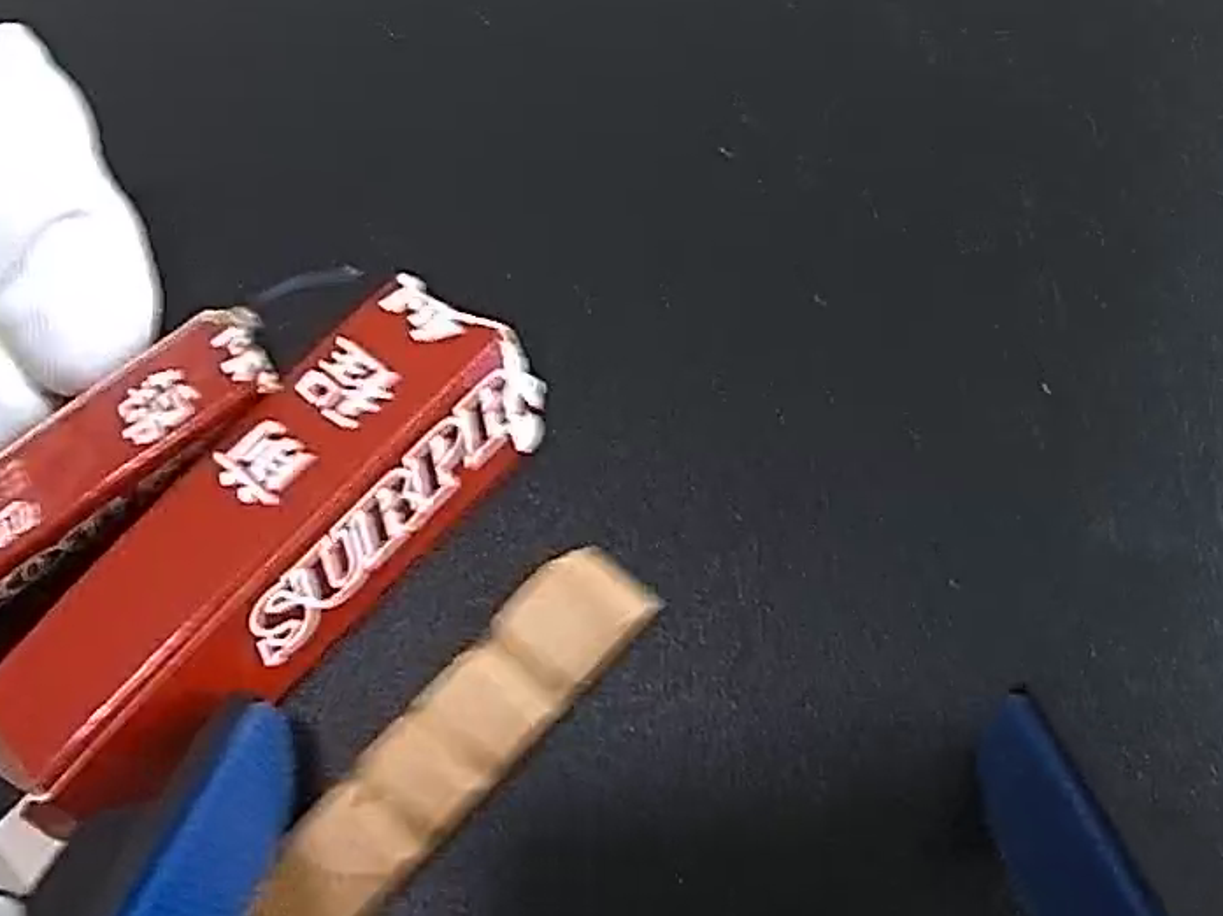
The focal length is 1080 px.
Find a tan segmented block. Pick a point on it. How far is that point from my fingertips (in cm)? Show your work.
Where the fingertips would meet: pixel (637, 727), depth ≈ 12.9 cm
Tan segmented block: pixel (457, 750), depth ≈ 11.5 cm
Forward = object depth - fingertip depth = 11.5 - 12.9 = -1.4 cm
Right of the fingertips ≈ -2.0 cm
Down from the fingertips ≈ -0.1 cm
Straight-line distance = √(forward² + right² + down²) = √((-1.4)² + (-2.0)² + (-0.1)²) = 2.4 cm
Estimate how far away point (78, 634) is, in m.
0.110
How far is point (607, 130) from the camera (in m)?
0.162
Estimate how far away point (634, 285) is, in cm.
14.9
